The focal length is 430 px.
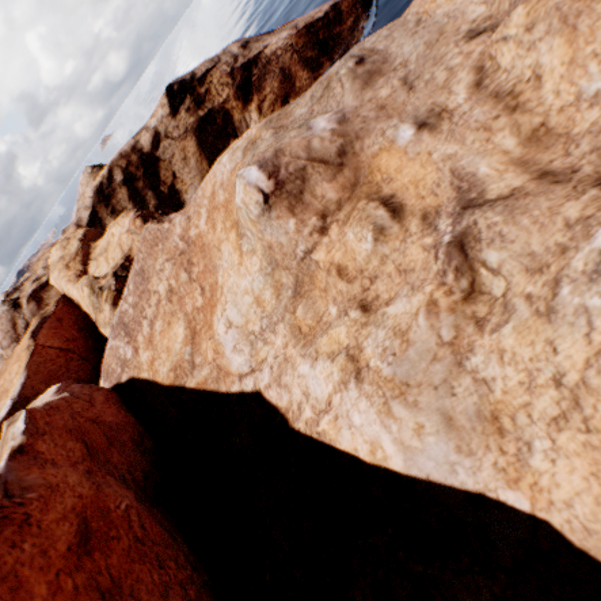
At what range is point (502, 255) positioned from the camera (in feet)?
33.2

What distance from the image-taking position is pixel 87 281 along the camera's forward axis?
103ft

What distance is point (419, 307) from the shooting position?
1133 centimetres

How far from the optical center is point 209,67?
145 ft

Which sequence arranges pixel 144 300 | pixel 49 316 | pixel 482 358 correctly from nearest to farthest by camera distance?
pixel 482 358, pixel 144 300, pixel 49 316

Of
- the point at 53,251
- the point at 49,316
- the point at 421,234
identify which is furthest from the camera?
the point at 53,251

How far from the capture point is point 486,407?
369 inches

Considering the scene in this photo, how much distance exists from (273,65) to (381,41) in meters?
29.8

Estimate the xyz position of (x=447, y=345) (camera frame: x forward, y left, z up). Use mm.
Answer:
(10524, -3464, -1111)

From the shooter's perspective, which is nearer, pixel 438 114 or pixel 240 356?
pixel 438 114

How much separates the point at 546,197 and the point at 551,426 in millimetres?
5019

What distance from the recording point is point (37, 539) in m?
8.48

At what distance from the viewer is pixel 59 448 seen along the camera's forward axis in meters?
13.2

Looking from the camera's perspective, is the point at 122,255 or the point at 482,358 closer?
the point at 482,358

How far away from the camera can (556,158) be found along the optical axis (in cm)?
1085

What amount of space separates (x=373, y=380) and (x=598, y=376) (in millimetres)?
4974

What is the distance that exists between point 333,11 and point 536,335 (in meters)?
43.4

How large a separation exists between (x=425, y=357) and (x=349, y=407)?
252 cm

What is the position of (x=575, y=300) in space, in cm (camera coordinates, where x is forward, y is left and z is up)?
(830, -501, -4)

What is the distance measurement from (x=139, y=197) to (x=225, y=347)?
108ft

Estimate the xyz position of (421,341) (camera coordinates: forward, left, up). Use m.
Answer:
(10.85, -2.95, -1.05)

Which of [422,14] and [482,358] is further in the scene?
[422,14]

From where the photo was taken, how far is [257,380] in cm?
1585
